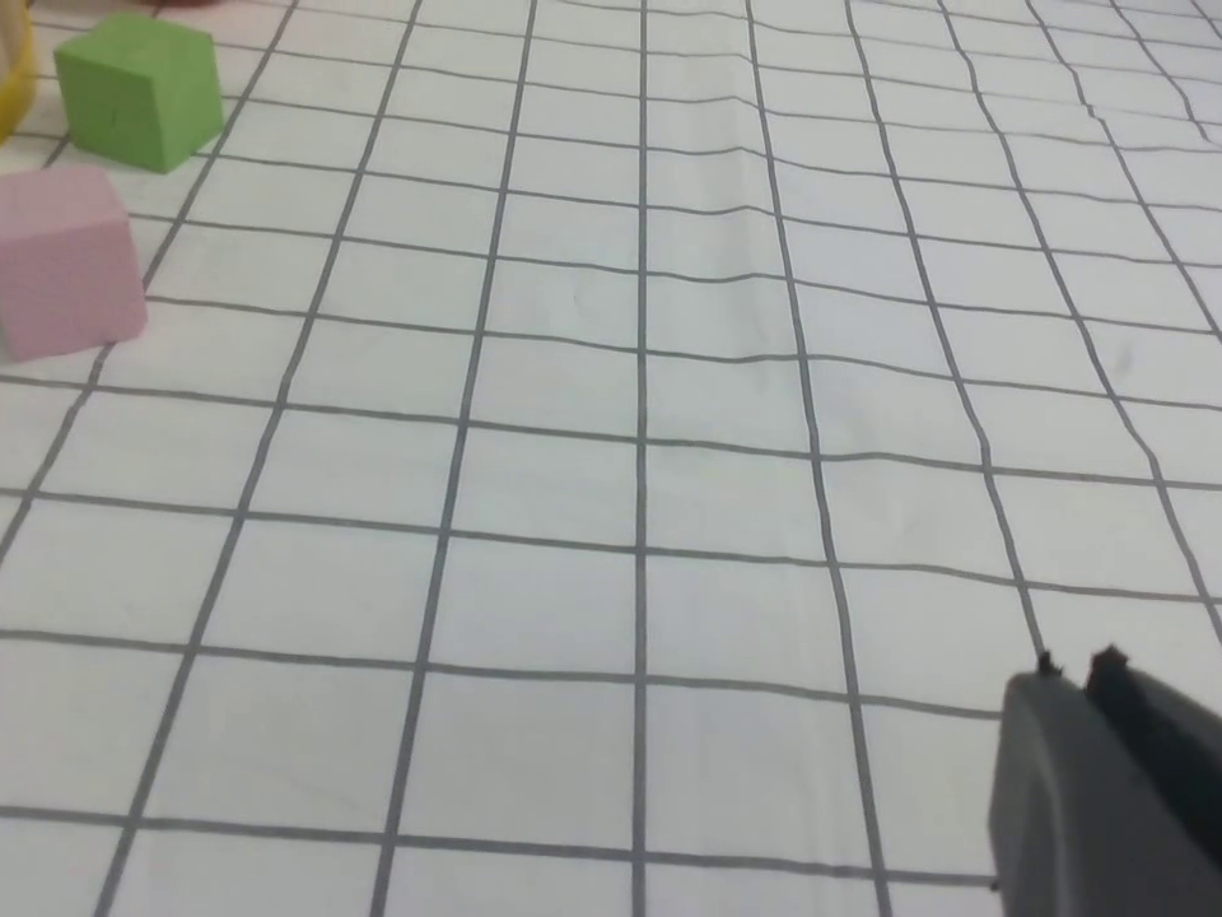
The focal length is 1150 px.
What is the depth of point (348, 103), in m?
0.423
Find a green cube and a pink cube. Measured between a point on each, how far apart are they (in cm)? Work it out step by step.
Green cube: at (135, 68), depth ≈ 35.5 cm
Pink cube: at (45, 214), depth ≈ 29.0 cm
Offset in the image plane ≈ 6.0 cm
Depth offset = 35.5 - 29.0 = 6.5 cm
Distance = √(offset in the image plane² + depth offset²) = √(6.0² + 6.5²) = 8.8 cm
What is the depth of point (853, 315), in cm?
36.4
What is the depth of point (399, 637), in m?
0.257
